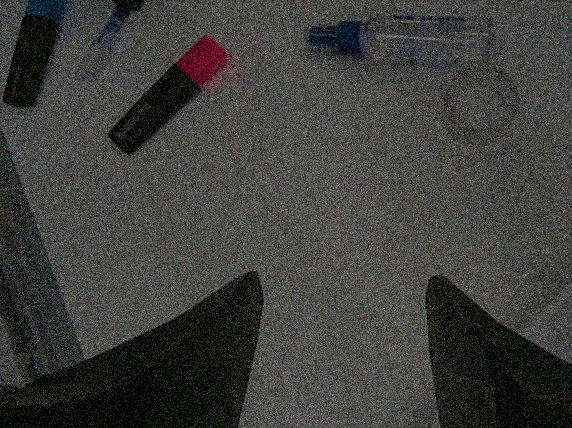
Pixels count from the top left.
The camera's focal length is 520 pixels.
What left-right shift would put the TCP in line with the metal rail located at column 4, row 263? The left/right displacement of the metal rail located at column 4, row 263 relative to the tool tip is 0.258 m left.
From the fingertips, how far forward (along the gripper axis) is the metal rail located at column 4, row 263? Only counting the approach direction, the metal rail located at column 4, row 263 is forward of the fingertip plane by 0.136 m.
